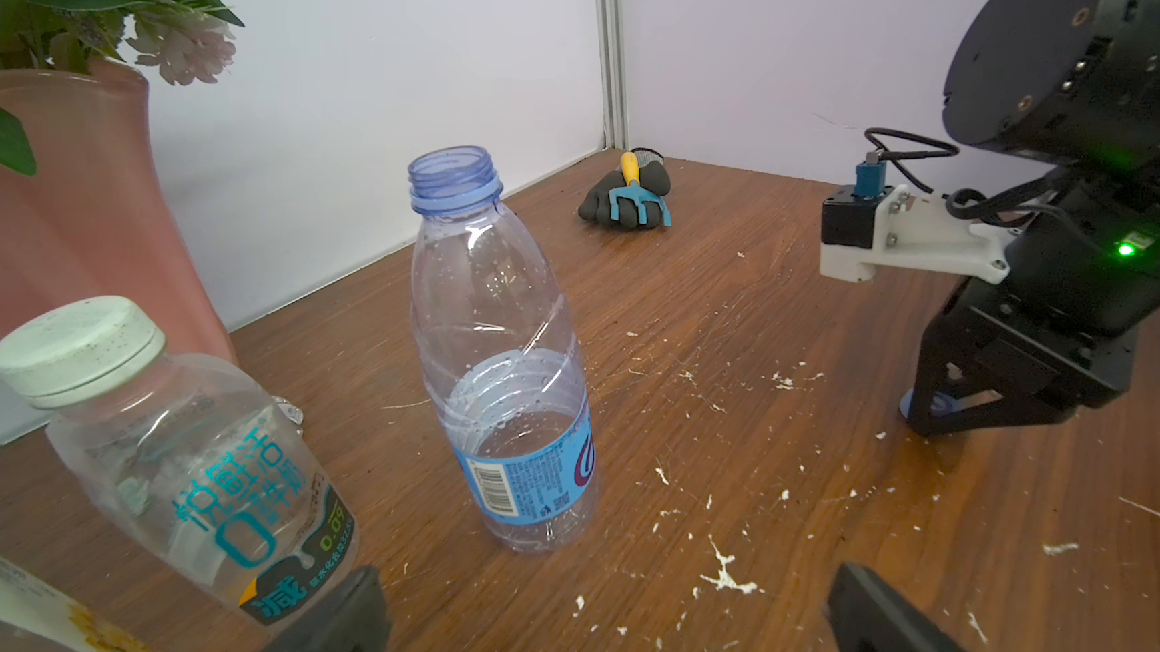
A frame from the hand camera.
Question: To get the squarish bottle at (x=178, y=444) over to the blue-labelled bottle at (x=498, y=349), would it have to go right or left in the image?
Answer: Right.

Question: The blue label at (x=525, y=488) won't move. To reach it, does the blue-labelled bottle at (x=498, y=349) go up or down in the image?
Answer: Down.

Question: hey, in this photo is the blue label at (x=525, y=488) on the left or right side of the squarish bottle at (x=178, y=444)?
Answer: Right.

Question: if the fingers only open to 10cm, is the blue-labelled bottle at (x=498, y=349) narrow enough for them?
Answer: Yes.

